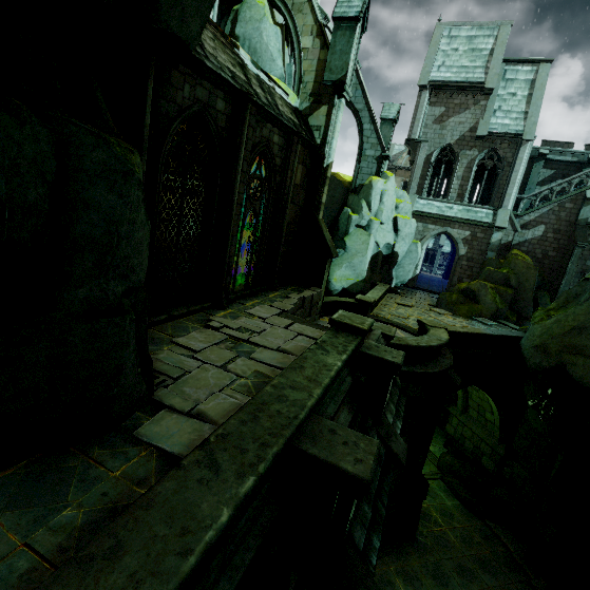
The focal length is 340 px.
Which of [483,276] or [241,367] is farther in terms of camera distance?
[483,276]

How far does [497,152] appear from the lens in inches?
1010

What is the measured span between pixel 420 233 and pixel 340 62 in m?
18.0

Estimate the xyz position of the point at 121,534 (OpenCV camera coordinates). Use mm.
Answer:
(-1245, 1717, 2470)

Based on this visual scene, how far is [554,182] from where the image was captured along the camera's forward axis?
89.3 feet

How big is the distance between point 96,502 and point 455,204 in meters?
29.6

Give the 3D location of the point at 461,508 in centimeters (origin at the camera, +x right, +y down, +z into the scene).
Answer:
(807, 1032, 1688)

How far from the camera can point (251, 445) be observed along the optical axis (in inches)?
142

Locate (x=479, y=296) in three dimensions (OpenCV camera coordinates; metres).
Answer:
(11.93, 0.05, 22.06)

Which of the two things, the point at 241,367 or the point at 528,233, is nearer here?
the point at 241,367

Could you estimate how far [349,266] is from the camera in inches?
909

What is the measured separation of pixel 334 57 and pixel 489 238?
19.6 metres

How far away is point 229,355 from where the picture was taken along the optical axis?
23.0 ft

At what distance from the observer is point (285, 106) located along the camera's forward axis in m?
12.1

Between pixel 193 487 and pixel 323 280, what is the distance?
11985 mm

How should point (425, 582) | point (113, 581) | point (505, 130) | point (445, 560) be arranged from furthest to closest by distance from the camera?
point (505, 130), point (445, 560), point (425, 582), point (113, 581)

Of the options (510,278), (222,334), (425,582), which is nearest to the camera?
(222,334)

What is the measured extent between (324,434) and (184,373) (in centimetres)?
275

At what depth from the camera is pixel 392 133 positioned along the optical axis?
2404 cm

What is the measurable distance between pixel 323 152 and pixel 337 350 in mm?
9939

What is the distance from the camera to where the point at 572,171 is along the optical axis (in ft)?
87.5

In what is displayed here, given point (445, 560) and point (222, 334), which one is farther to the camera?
point (445, 560)

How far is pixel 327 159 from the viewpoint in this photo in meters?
13.7
